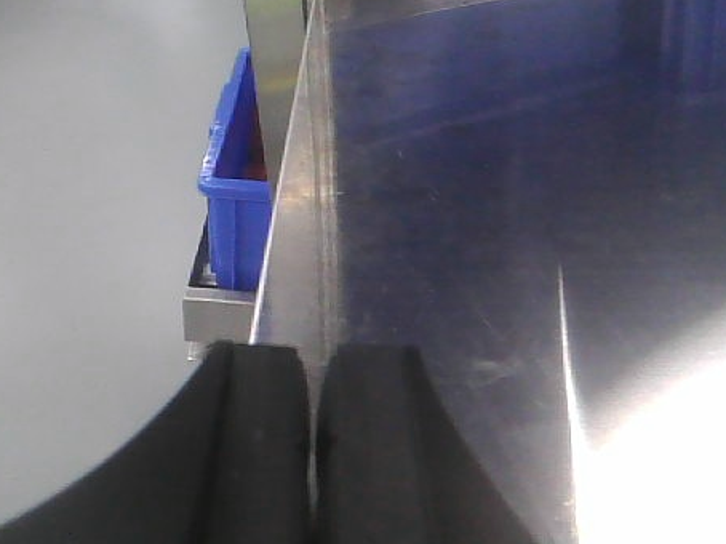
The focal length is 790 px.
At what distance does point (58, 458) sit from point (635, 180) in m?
1.053

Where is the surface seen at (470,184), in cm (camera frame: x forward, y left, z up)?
(34.1, -4.6, 3.7)

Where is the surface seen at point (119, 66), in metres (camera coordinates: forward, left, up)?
(2.185, 0.691, 0.583)

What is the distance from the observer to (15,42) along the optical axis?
230.6 cm

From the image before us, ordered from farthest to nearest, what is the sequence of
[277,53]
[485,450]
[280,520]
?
1. [277,53]
2. [485,450]
3. [280,520]

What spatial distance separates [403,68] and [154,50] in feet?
6.572

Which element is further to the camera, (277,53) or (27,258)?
(27,258)

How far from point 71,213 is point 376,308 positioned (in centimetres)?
151.2

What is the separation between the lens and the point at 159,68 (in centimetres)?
217.6

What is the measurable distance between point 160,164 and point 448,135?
1520 millimetres

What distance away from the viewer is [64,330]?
138.0cm

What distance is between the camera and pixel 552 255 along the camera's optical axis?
0.985ft

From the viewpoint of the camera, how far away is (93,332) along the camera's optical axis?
1.378 metres

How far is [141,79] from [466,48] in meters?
1.840

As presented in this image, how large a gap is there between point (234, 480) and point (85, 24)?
8.489ft

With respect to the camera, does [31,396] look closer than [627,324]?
No

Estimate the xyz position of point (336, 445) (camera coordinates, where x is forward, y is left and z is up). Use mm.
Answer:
(92, 3, -20)

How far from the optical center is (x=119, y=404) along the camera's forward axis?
125.5 cm

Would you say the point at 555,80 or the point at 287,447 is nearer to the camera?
the point at 287,447

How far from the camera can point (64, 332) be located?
137.6 centimetres

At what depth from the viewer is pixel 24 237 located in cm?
158.1

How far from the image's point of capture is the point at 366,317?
0.276m

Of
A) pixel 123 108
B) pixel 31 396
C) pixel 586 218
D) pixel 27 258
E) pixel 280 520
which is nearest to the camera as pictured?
pixel 280 520
